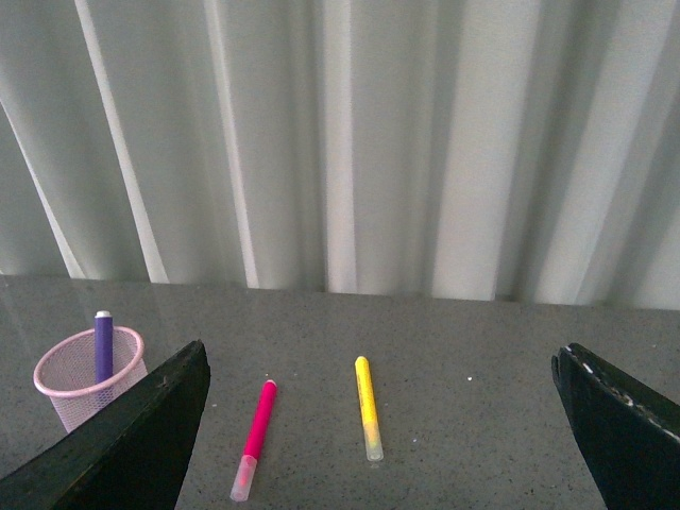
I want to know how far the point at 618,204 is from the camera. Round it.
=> 55 cm
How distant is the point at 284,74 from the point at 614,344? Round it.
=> 55 cm
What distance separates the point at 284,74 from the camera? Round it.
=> 54 cm
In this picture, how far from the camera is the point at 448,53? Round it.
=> 50 cm
